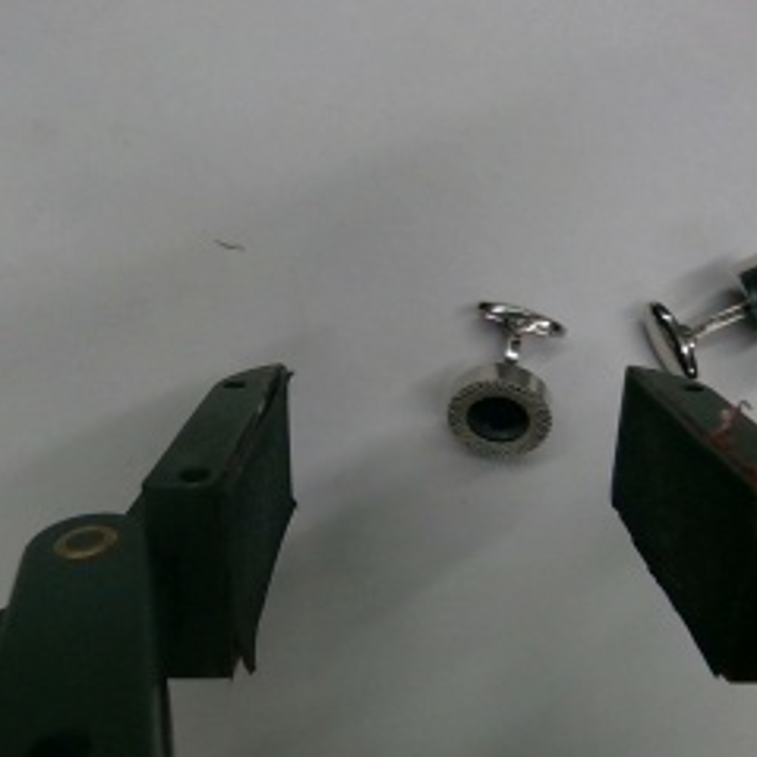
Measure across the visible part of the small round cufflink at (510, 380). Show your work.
Physical size ≈ 2.9 cm
Edge pixels: (487, 456), (532, 312)
Size in the image = √((532 - 487)² + (456 - 312)²) = 151 px
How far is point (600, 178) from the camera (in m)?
0.141
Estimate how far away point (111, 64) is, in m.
0.139
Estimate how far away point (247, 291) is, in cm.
13.2
